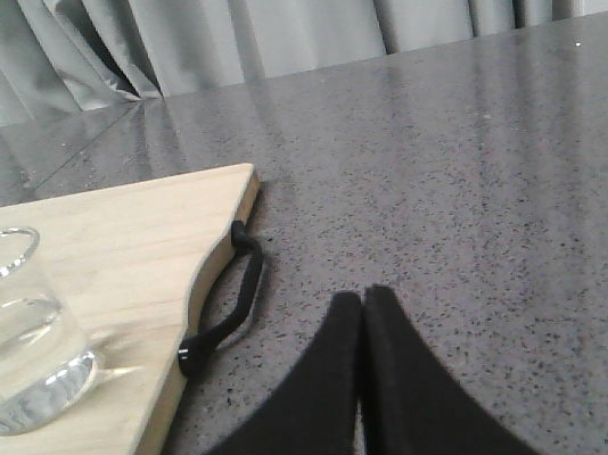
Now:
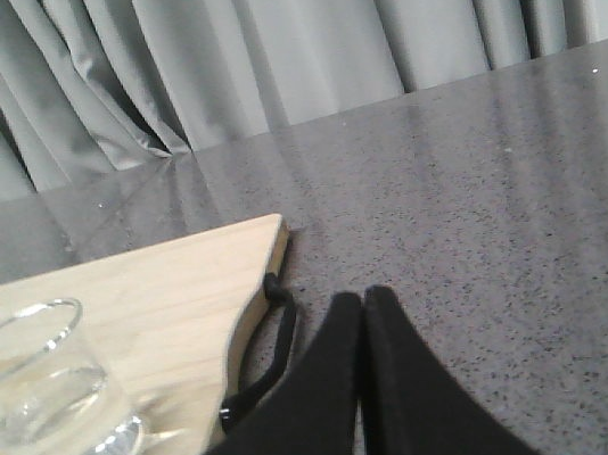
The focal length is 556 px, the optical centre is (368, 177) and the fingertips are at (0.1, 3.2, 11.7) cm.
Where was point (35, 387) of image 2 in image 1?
out of view
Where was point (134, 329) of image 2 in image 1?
[93, 266]
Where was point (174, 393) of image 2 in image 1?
[131, 331]
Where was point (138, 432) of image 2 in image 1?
[91, 367]
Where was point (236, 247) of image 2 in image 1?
[203, 193]
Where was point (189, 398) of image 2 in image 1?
[147, 337]
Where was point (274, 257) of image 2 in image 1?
[243, 206]
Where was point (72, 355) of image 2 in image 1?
[26, 286]
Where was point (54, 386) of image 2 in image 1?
[4, 315]
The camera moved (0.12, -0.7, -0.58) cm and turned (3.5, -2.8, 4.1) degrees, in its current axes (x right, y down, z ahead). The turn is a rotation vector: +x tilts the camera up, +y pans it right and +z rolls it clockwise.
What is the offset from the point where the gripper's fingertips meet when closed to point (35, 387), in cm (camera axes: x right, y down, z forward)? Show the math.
Match in image 1: out of view, so can't triangulate
Estimated depth ≈ 20.0 cm
Right of the camera = (x - centre x) × depth / focal length = (35 - 368) × 20.0 / 556 = -12.0 cm
Down from the camera = (y - centre y) × depth / focal length = (387 - 177) × 20.0 / 556 = 7.6 cm
From the fingertips = (right, down, depth) - fingertips = (-12.0, 7.6, 20.0) - (0.1, 3.2, 11.7) = (-12.1, 4.4, 8.3) cm
Between the fingers? no
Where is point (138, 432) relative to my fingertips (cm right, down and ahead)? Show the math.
Match in image 1: (91, 367)
Lens distortion: small, but the parallax is too slight for a reliable depth
Estimated depth ≈ 22.7 cm
Right of the camera = (x - centre x) × depth / focal length = (138 - 368) × 22.7 / 556 = -9.4 cm
Down from the camera = (y - centre y) × depth / focal length = (432 - 177) × 22.7 / 556 = 10.4 cm
From the fingertips = (right, down, depth) - fingertips = (-9.4, 10.4, 22.7) - (0.1, 3.2, 11.7) = (-9.5, 7.2, 11.0) cm
Between the fingers? no
